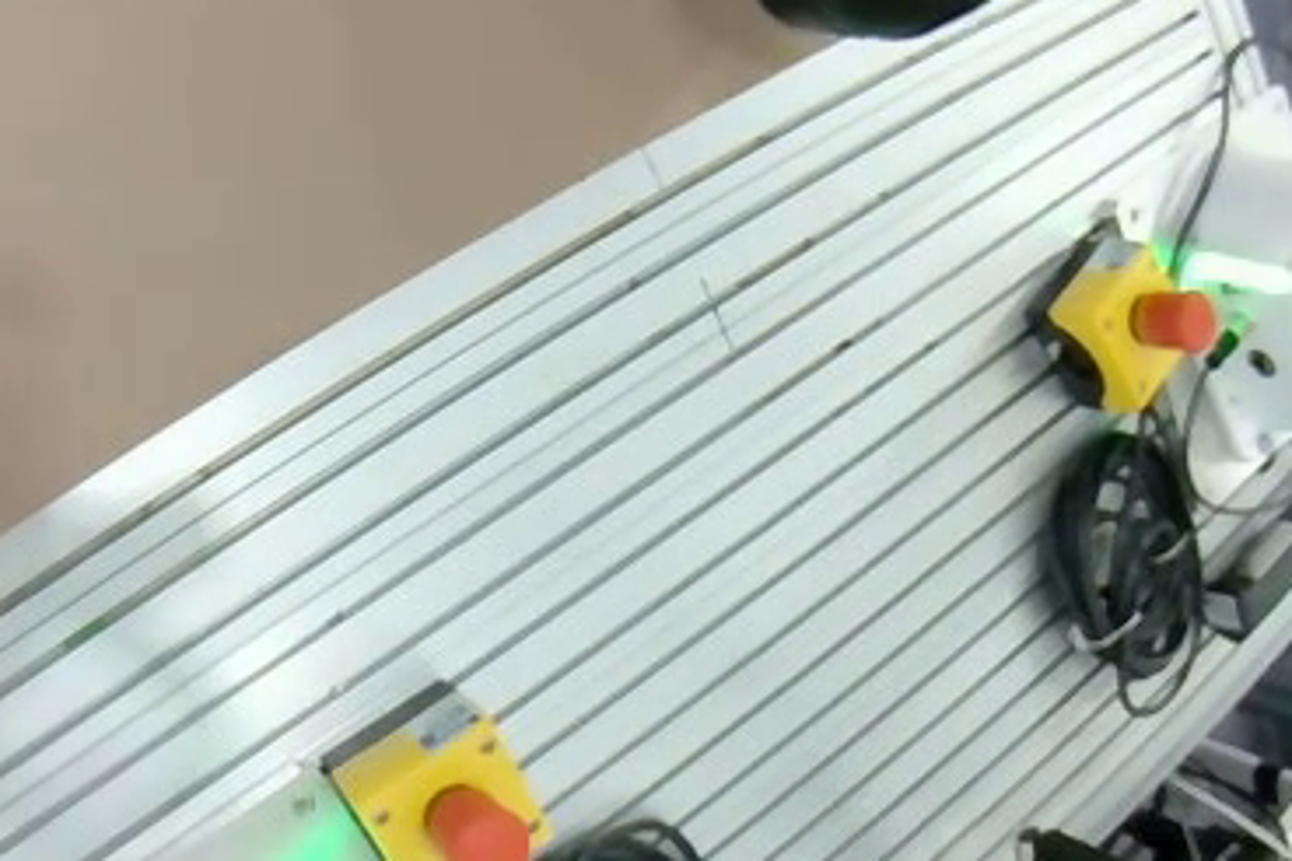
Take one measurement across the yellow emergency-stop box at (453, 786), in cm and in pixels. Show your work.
Physical size ≈ 7.4 cm
Endpoints: (371, 841), (508, 750)
Size in pixels = √((508 - 371)² + (841 - 750)²) = 164 px
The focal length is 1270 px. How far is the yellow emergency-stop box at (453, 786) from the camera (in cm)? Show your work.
Depth = focal length × physical size / size in pixels = 1270 × 7.4 / 164 = 57.3 cm
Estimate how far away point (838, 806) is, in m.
0.74
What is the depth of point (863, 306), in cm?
66.1
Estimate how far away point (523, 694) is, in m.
0.63
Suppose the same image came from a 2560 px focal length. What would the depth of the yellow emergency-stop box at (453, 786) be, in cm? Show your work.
Depth = focal length × physical size / size in pixels = 2560 × 7.4 / 164 = 115.5 cm
